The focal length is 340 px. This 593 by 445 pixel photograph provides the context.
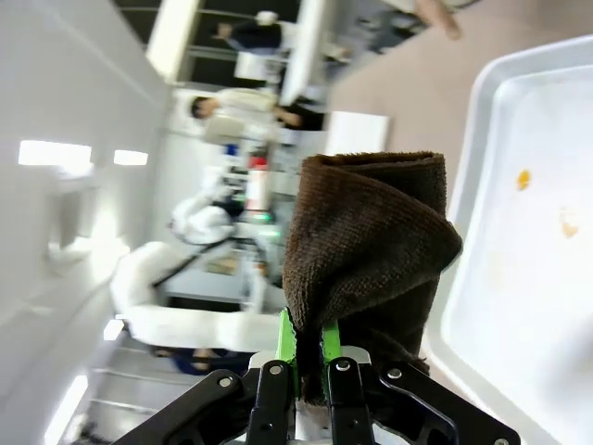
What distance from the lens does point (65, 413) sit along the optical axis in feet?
8.207

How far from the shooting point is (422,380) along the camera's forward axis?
3.74 inches

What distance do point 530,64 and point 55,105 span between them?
291.6cm

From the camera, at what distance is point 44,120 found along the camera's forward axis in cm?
196.6

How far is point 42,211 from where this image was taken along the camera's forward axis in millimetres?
2181

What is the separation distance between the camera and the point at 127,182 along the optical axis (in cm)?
412.4

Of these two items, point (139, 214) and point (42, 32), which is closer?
point (42, 32)

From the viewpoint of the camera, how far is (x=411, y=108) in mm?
548

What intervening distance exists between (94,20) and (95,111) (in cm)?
94.0

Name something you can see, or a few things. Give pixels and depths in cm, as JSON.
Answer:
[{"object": "cloth", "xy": [366, 240], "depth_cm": 12.3}]

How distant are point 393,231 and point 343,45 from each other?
4274 mm

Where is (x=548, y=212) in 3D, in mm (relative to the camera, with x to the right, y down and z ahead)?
(240, -16, 259)

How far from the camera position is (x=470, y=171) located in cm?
35.7

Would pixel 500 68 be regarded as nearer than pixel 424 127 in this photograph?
Yes

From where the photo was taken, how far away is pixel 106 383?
3.405 metres

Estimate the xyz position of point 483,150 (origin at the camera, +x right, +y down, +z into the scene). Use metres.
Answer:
(0.220, -0.093, 0.350)

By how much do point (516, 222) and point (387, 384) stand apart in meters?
0.292

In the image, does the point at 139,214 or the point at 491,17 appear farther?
the point at 139,214
